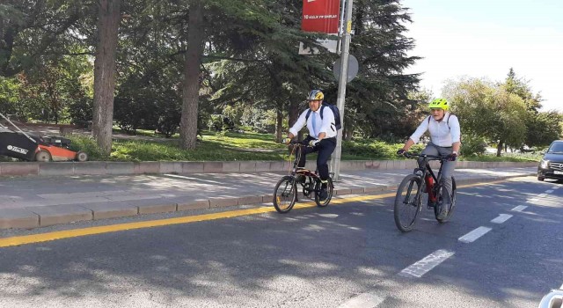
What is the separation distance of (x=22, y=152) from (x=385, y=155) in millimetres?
16096

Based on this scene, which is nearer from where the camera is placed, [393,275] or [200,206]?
[393,275]

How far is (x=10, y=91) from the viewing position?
23.1 meters

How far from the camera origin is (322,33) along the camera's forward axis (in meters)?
10.9

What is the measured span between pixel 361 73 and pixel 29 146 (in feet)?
42.7

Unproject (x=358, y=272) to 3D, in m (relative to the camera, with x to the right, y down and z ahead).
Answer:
(0.79, 1.21, 4.26)

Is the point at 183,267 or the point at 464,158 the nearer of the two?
the point at 183,267

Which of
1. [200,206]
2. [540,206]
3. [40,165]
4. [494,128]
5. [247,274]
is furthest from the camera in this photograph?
[494,128]

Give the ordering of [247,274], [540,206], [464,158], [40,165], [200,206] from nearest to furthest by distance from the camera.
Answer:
[247,274] → [200,206] → [40,165] → [540,206] → [464,158]

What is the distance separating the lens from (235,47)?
13.4 meters

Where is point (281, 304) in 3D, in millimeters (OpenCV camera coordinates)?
(4, 1219, 3355)

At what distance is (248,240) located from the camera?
5.11 meters

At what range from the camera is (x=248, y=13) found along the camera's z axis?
9.77 m

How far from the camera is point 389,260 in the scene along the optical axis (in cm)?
471

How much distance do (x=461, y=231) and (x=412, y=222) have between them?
0.94 metres

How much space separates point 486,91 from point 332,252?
116ft

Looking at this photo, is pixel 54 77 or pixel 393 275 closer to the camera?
pixel 393 275

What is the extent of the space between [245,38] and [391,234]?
8.49 metres

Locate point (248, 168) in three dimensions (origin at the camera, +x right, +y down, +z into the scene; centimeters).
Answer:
(-93, 41, 1167)

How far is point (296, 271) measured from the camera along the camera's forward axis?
415 cm

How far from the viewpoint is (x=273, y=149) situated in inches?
810

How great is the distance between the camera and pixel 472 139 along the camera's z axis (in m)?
33.3

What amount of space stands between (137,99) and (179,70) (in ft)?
18.6
